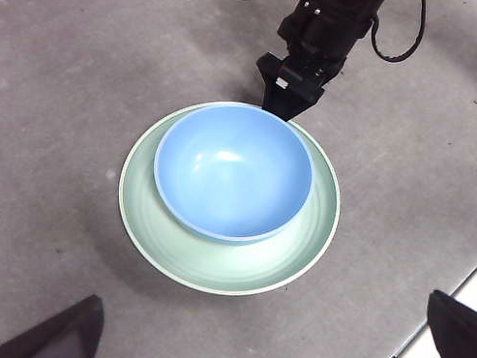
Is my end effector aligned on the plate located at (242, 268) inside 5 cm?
no

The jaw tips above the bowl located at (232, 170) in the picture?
no

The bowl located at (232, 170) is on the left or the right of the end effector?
left

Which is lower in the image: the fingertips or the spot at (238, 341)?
the spot at (238, 341)

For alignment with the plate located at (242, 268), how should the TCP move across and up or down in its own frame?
2.3 cm to the left, then 11.4 cm down

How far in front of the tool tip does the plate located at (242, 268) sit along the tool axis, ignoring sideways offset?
22.4 cm

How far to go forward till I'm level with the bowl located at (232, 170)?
30.6 cm

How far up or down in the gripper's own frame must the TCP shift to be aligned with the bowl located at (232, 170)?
5.2 cm down

